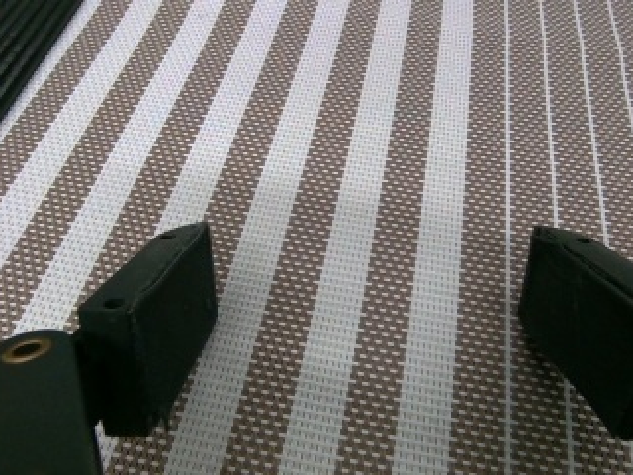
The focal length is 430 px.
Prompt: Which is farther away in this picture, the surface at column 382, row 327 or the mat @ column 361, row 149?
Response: the mat @ column 361, row 149

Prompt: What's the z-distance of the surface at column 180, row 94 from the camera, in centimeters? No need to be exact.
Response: 14 cm

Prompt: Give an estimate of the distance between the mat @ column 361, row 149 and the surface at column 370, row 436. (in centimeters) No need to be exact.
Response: 8 cm

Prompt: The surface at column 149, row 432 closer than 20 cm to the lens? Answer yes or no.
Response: yes

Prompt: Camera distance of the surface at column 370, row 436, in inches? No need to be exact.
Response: 4 in

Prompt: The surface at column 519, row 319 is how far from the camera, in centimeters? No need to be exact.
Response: 10 cm

